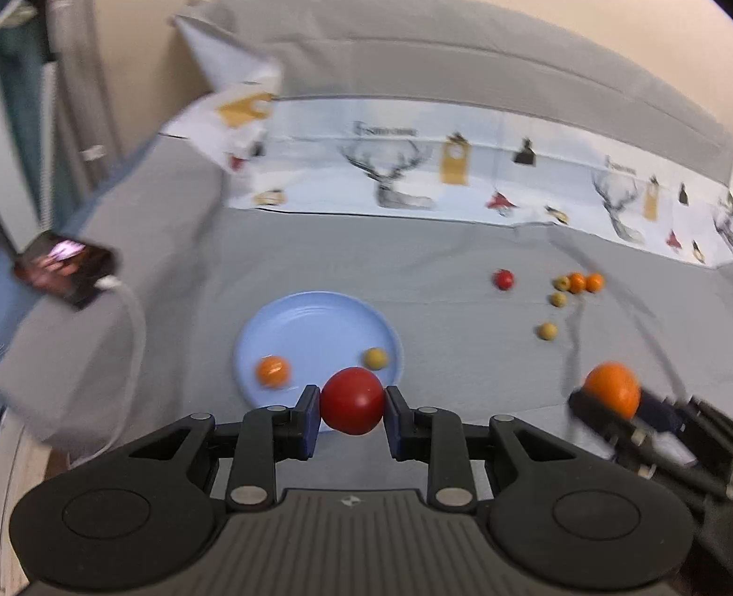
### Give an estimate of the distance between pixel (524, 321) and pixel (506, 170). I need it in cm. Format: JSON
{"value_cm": 39.0}

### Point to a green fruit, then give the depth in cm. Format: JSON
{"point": [376, 358], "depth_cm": 40.9}

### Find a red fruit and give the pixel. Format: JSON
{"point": [352, 406]}

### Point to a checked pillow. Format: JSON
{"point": null}

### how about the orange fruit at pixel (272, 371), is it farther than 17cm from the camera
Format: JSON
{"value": true}

